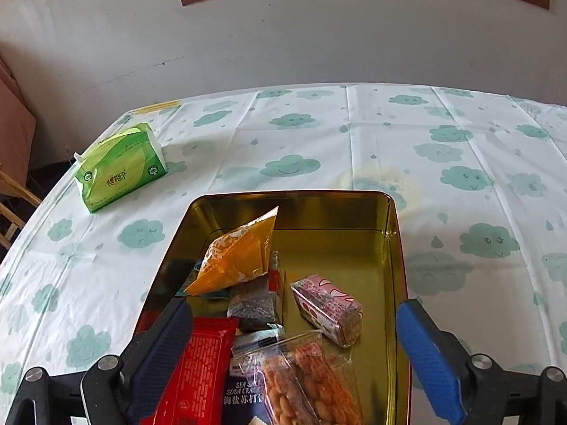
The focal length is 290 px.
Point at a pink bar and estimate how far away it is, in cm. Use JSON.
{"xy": [327, 308], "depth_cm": 17.8}
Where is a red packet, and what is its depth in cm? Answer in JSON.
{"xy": [187, 389], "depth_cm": 15.4}
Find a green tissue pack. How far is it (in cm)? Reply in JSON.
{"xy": [121, 171], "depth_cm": 34.0}
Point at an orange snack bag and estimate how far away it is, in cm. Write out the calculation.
Pixel: (239, 254)
Endpoints: (224, 234), (248, 281)
Span in pixels = sqrt((248 - 224)**2 + (281 - 234)**2) = 53 px
Real span ~ 3.7 cm
Depth = focal length * real span / span in pixels = 290 * 3.7 / 53 = 20.2 cm
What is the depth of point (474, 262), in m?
0.22
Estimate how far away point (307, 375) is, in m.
0.15
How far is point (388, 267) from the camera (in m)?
0.23
